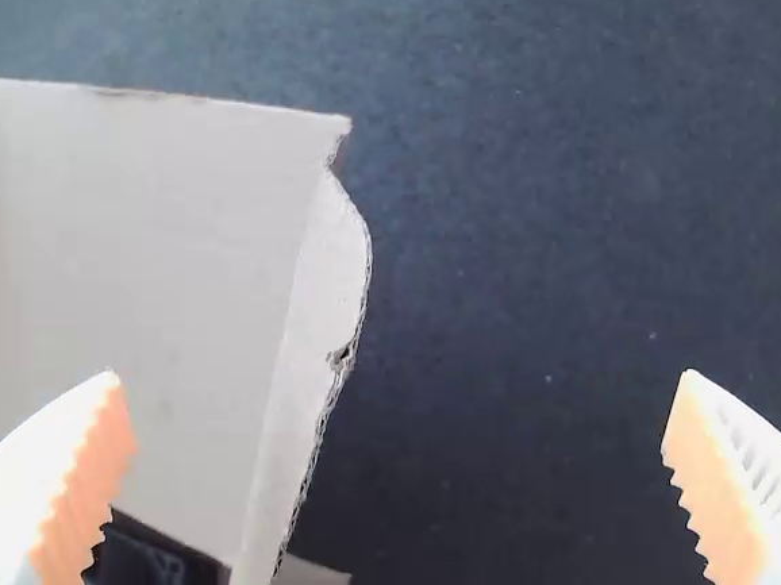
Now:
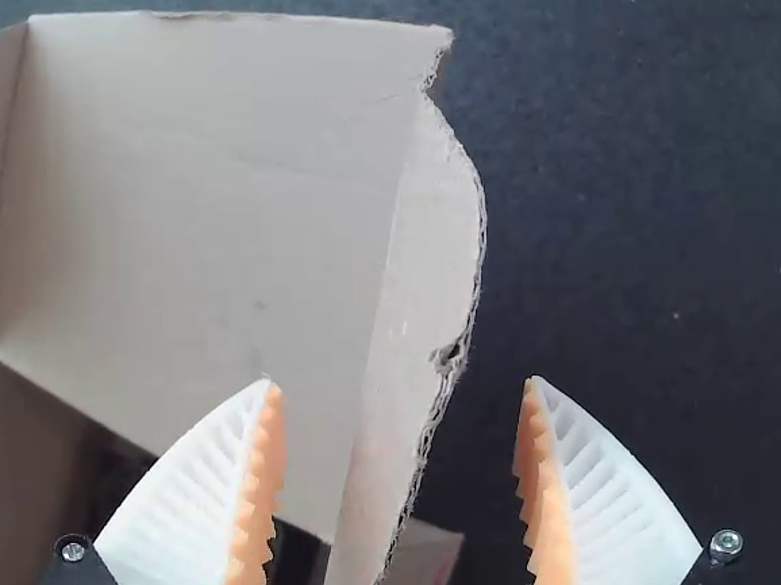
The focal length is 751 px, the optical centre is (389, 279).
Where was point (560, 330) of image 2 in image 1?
[437, 395]
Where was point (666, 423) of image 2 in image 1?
[540, 480]
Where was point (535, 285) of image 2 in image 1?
[415, 354]
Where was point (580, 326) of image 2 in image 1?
[457, 391]
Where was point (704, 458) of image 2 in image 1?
[578, 512]
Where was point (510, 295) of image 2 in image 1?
[391, 362]
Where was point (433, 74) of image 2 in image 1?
[334, 154]
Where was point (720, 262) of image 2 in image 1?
[593, 334]
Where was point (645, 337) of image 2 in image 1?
[518, 402]
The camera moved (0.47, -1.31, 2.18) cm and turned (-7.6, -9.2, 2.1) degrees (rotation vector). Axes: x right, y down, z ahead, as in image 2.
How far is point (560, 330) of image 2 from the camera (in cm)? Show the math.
Same point in image 1: (437, 395)
Lens distortion: small
With the camera's turn undone = (437, 395) rotated by (7.6, 9.2, -2.1) degrees = (562, 292)
Shift in y = 292 - 330 = -38 px
Pixels from centre = 292 - 279 = 13 px
Depth = (focal length · move down - pixels from centre · move ahead) / shift = (751 · (-1.31) - 13 · 2.18) / (-38) = (-983.81 - 28.34) / (-38) = -1012.15 / (-38) = 26.6 cm
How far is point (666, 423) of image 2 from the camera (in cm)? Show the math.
Same point in image 1: (540, 480)
Lens distortion: too large to triangulate
Depth by eye ≈ 24.0 cm
